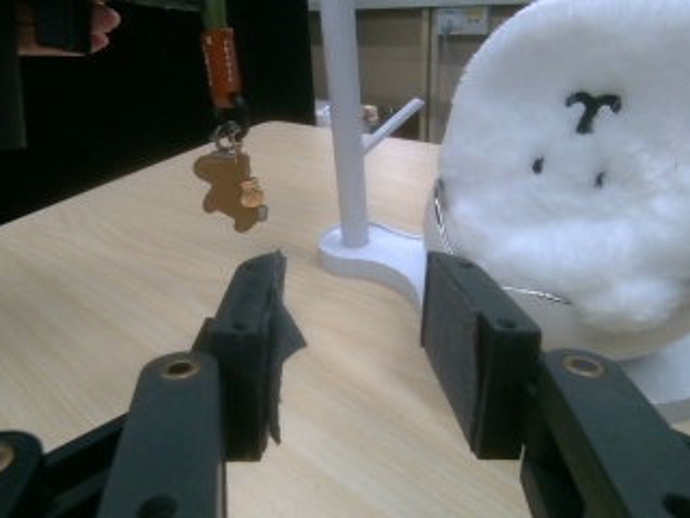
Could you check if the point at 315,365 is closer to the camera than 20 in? yes
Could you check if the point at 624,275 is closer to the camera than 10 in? yes
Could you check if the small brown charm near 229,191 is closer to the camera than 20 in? yes
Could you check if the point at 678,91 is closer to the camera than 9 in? yes
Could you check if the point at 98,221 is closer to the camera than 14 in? no
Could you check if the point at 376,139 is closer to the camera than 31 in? yes
